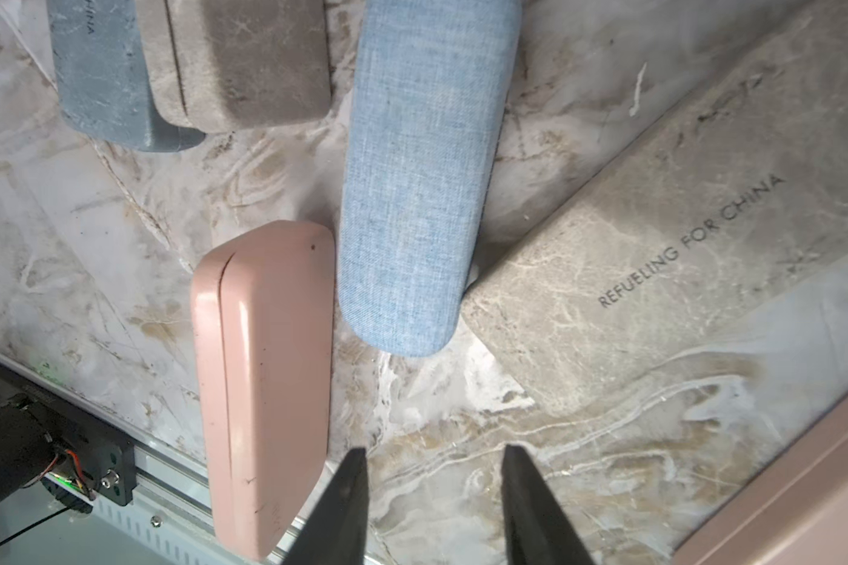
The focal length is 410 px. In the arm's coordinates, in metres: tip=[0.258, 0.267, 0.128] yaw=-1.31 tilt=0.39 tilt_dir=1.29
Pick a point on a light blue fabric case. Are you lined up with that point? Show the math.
Light blue fabric case: at (424, 146)
Spot straight below the gripper: (504, 320)
Offset right in the picture ≈ -0.031 m
Offset up in the picture ≈ 0.064 m
Picture right, in the arm's axes = (cos(yaw), sin(yaw)) = (cos(-1.31), sin(-1.31)) = (0.258, -0.966)
Picture up, in the arm's axes = (-sin(yaw), cos(yaw)) = (0.966, 0.258)
Move = offset right × picture right + offset up × picture up = -0.031 × (0.258, -0.966) + 0.064 × (0.966, 0.258) = (0.054, 0.046) m
New position = tip + move = (0.258, 0.267) + (0.054, 0.046) = (0.312, 0.313) m
Distance to move = √(0.054² + 0.046²) = 0.071 m
Lined up (within 0.02 m)? 0.071 ≥ 0.02, so no
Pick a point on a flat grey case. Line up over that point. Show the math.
Flat grey case: at (746, 190)
Spot straight below the gripper: (504, 320)
Offset right in the picture ≈ 0.075 m
Offset up in the picture ≈ 0.055 m
Picture right, in the arm's axes = (cos(yaw), sin(yaw)) = (cos(-1.31), sin(-1.31)) = (0.258, -0.966)
Picture up, in the arm's axes = (-sin(yaw), cos(yaw)) = (0.966, 0.258)
Move = offset right × picture right + offset up × picture up = 0.075 × (0.258, -0.966) + 0.055 × (0.966, 0.258) = (0.072, -0.058) m
New position = tip + move = (0.258, 0.267) + (0.072, -0.058) = (0.330, 0.209) m
Distance to move = √(0.072² + (-0.058)²) = 0.092 m
Lined up before moving (within 0.02 m)? 0.092 ≥ 0.02, so no
